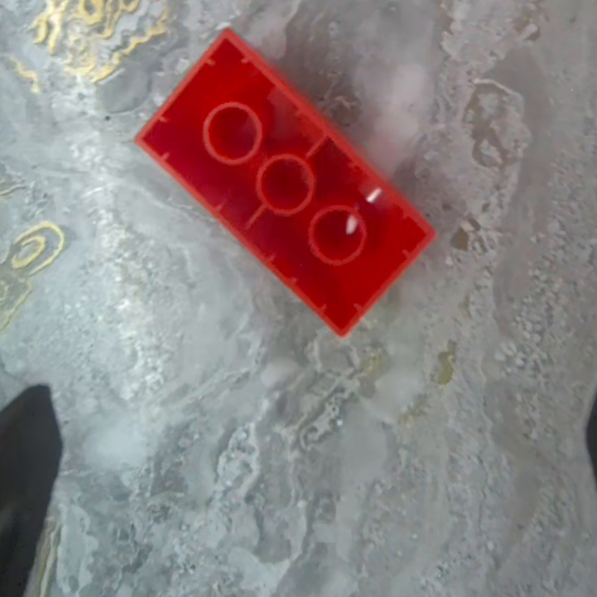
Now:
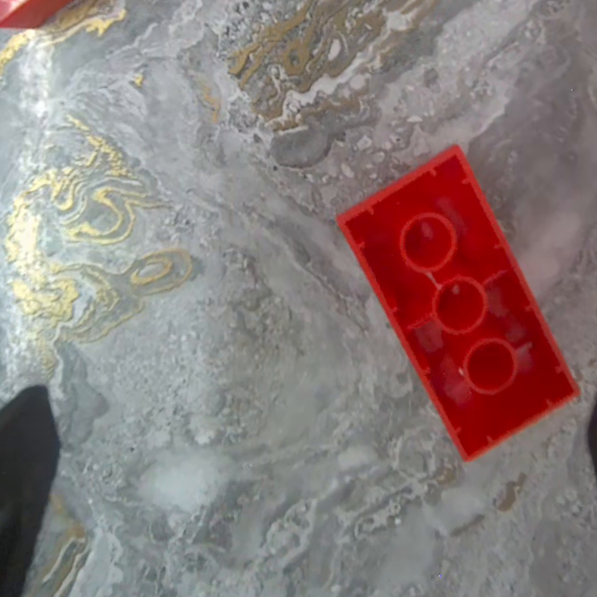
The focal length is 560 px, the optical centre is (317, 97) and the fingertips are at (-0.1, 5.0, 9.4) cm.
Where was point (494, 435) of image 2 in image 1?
[361, 301]
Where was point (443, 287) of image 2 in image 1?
[263, 172]
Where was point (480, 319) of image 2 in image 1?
[311, 191]
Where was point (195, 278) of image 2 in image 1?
[70, 246]
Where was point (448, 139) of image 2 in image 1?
[255, 32]
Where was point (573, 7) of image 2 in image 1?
out of view
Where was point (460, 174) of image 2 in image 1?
[238, 55]
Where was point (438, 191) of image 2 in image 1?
[225, 80]
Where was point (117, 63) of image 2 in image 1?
out of view
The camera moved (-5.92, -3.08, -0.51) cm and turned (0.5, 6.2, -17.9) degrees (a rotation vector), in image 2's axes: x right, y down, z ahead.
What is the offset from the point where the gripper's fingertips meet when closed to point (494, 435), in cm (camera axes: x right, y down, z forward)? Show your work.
In image 1: (361, 301)
Lens distortion: small
With the camera's turn undone = (361, 301) rotated by (-0.5, -6.2, 17.9) degrees = (235, 301)
Shift in x = 235 − 494 = -259 px
Pixels from centre = 235 − 317 = -82 px
Depth = (focal length × move right − pixels from centre × move ahead) ÷ shift = (560 × (-5.92) − (-82) × (-0.51)) ÷ (-259) = (-3315.2 − 41.82) ÷ (-259) = -3357.02 ÷ (-259) = 13.0 cm
Right of the camera ≈ 4.1 cm
Down from the camera ≈ 7.4 cm
Offset = (right, down, depth) − fingertips = (4.1, 7.4, 13.0) − (-0.1, 5.0, 9.4) = (4.2, 2.4, 3.6) cm
Would the fingertips close on that exact spot? no
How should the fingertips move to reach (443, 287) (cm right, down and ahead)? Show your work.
In image 1: (263, 172)
Lens distortion: small
With the camera's turn undone = (263, 172) rotated by (-0.5, -6.2, 17.9) degrees = (180, 148)
Shift in x = 180 − 443 = -263 px
Pixels from centre = 180 − 317 = -137 px
Depth = (focal length × move right − pixels from centre × move ahead) ÷ shift = (560 × (-5.92) − (-137) × (-0.51)) ÷ (-263) = (-3315.2 − 69.87) ÷ (-263) = -3385.07 ÷ (-263) = 12.9 cm
Right of the camera ≈ 2.9 cm
Down from the camera ≈ 4.1 cm
Offset = (right, down, depth) − fingertips = (2.9, 4.1, 12.9) − (-0.1, 5.0, 9.4) = (3.0, -0.9, 3.5) cm
Would the fingertips close on that exact spot? no
